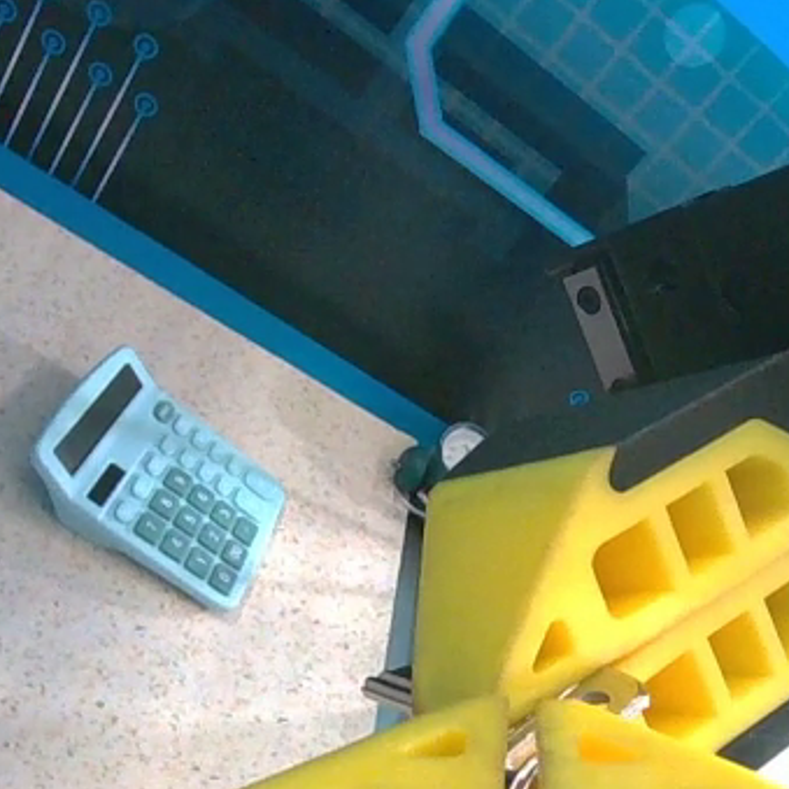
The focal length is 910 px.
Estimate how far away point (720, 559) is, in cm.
12.3
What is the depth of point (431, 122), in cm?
68.2
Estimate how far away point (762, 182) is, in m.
0.143
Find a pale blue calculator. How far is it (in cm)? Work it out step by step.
Pixel: (143, 480)
Endpoints: (64, 405), (253, 578)
Apparent span = √((253 - 64)² + (578 - 405)²) = 256 px
Physical span ≈ 14.6 cm
Depth = focal length · physical span / apparent span = 910 · 14.6 / 256 = 51.9 cm
